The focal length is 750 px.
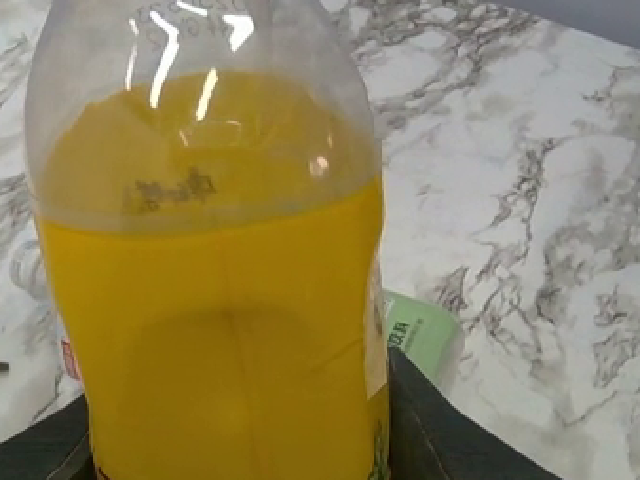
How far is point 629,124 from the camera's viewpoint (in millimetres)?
548

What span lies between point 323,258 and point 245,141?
0.58 inches

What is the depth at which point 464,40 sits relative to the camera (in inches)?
24.20

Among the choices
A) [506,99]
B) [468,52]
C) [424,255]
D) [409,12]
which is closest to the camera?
[424,255]

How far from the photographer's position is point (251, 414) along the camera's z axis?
78mm

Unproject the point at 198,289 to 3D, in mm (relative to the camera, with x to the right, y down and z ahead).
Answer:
(-12, 5, 73)

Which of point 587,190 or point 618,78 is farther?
point 618,78

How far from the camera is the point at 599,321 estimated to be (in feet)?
1.38

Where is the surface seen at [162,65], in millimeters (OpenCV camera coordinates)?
(-15, -16, 71)

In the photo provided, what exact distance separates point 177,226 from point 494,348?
357 millimetres

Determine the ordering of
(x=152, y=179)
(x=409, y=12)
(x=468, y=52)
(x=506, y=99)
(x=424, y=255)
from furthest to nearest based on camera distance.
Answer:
(x=409, y=12) > (x=468, y=52) > (x=506, y=99) > (x=424, y=255) > (x=152, y=179)

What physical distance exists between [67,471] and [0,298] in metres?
0.36

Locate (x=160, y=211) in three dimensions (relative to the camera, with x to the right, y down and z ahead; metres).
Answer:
(-0.015, -0.003, 0.070)

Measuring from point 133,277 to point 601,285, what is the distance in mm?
411

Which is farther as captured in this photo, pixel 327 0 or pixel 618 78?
pixel 327 0

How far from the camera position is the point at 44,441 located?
91 mm

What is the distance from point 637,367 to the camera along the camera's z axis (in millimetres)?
401

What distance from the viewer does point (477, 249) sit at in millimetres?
454

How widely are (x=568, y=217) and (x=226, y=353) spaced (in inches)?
17.20

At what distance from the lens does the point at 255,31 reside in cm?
7.1

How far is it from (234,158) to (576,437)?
34.5cm

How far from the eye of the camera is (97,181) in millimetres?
72

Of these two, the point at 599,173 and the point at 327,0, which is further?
the point at 327,0
